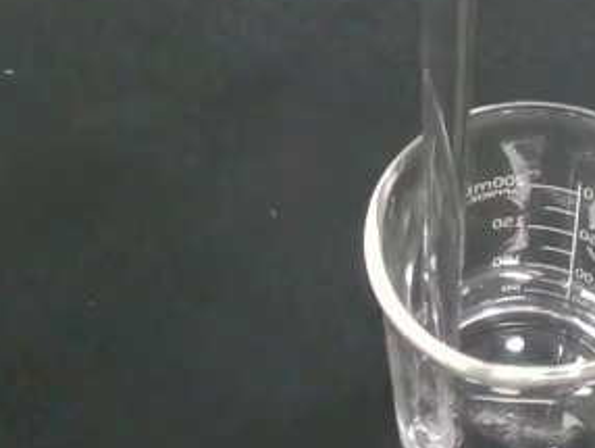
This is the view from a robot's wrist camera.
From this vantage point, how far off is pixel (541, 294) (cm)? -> 33 cm
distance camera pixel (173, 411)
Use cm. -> 35 cm
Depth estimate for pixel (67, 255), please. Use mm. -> 384 mm
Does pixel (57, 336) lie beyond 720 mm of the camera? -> No
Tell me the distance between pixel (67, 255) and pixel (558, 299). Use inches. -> 6 in
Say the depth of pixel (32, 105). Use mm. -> 419 mm
